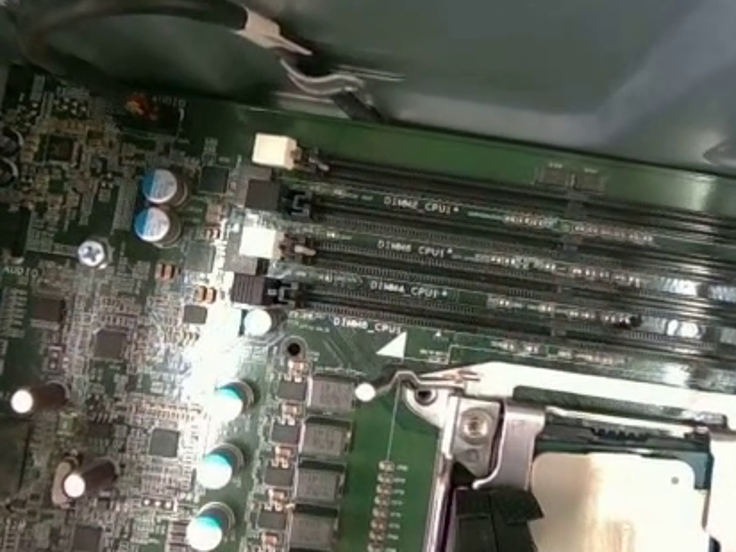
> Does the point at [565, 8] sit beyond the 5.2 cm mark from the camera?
Yes.
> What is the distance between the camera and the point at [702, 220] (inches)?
Roughly 6.5 in.
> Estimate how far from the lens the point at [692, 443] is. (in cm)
Roughly 16.1 cm.
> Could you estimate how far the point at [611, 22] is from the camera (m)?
Roughly 0.103 m.
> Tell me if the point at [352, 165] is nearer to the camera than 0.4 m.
Yes.
